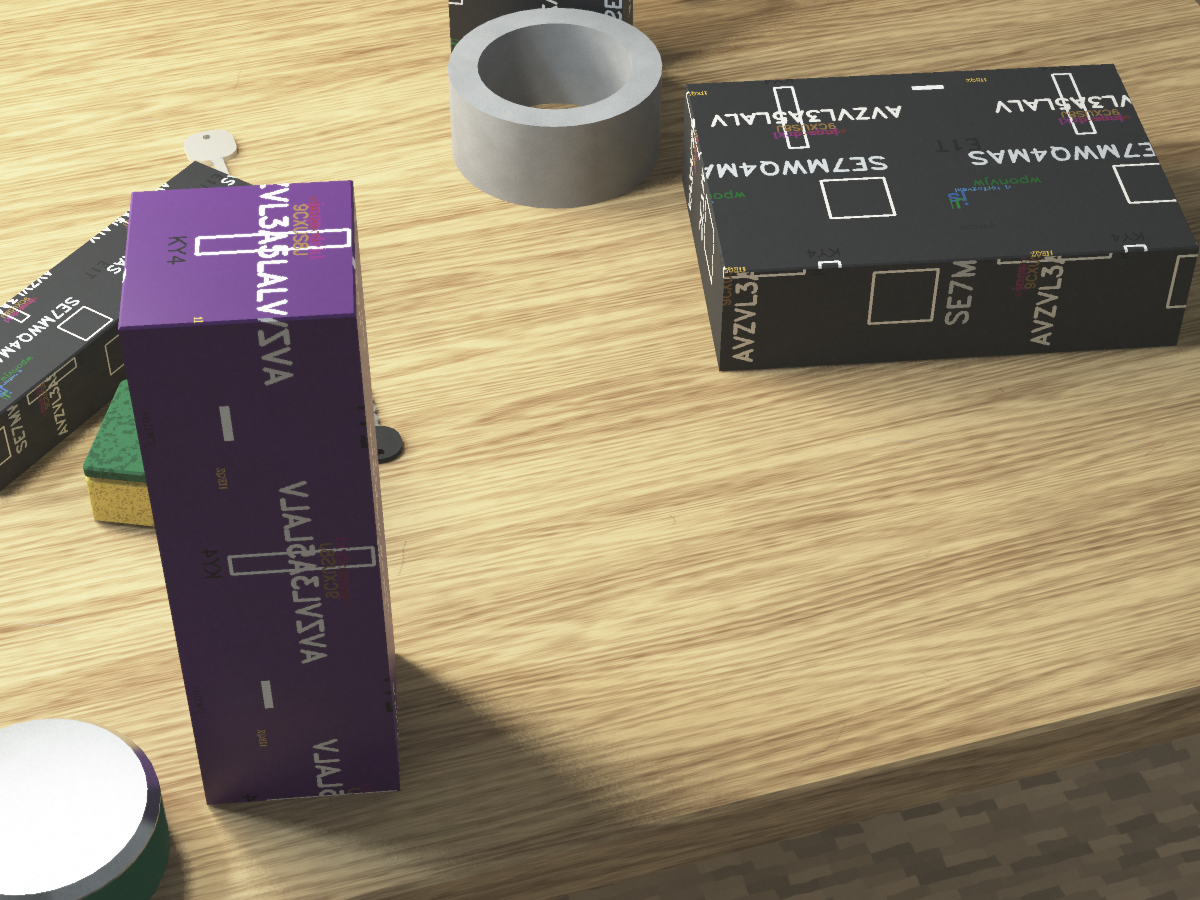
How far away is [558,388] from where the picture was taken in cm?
99.3

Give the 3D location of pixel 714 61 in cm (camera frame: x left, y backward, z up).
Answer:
(-6.1, -118.5, 20.6)

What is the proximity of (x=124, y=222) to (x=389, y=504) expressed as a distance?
0.646 feet

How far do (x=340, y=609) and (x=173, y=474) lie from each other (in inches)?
3.24

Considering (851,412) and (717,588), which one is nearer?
(717,588)

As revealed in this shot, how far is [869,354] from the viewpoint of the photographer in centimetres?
100.2

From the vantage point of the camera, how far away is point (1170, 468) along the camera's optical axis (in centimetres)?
95.6

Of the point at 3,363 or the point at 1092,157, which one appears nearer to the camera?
the point at 3,363

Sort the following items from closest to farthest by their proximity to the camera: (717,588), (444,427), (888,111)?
(717,588)
(444,427)
(888,111)

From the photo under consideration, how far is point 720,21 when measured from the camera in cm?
121.4

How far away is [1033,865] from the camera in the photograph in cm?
174.4

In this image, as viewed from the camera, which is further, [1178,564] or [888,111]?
[888,111]

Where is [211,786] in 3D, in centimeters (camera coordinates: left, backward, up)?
(14.1, -81.5, -12.3)

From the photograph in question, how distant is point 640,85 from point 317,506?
423 mm

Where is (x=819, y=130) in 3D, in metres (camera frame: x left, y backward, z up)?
(-0.102, -1.040, 0.149)

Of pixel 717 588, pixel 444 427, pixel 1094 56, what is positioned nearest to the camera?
pixel 717 588

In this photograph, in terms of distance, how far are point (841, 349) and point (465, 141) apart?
223 millimetres

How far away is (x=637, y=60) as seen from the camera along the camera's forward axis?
3.605 ft

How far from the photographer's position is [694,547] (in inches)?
36.24

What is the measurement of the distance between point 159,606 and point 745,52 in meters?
0.48

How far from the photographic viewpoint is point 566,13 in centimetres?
113.0

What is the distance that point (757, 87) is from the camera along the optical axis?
1.07m

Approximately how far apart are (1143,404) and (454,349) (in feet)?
1.01
